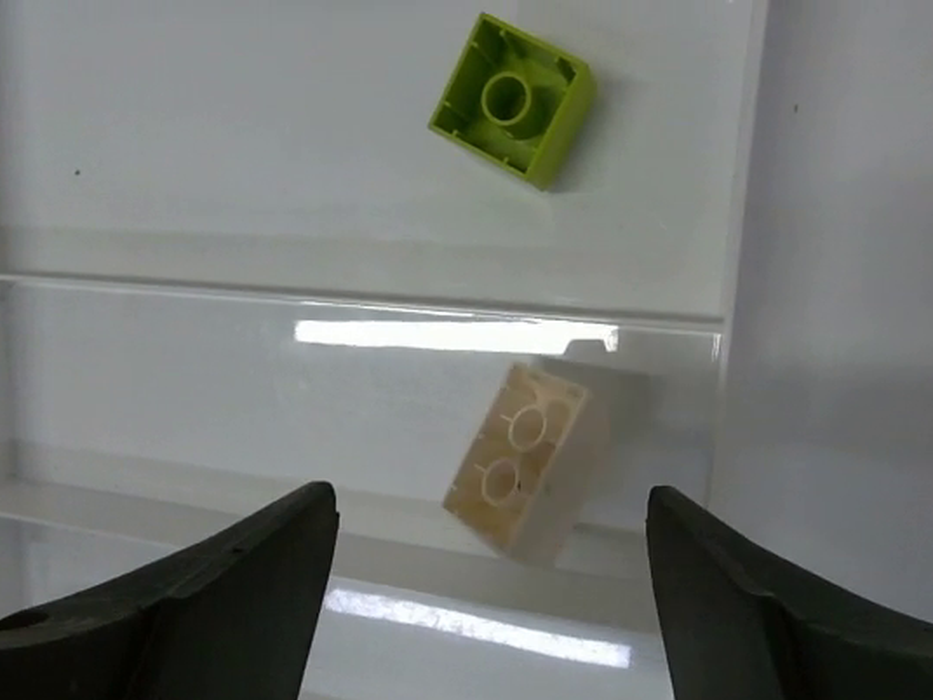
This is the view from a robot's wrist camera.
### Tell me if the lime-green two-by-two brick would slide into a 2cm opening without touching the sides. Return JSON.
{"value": false}

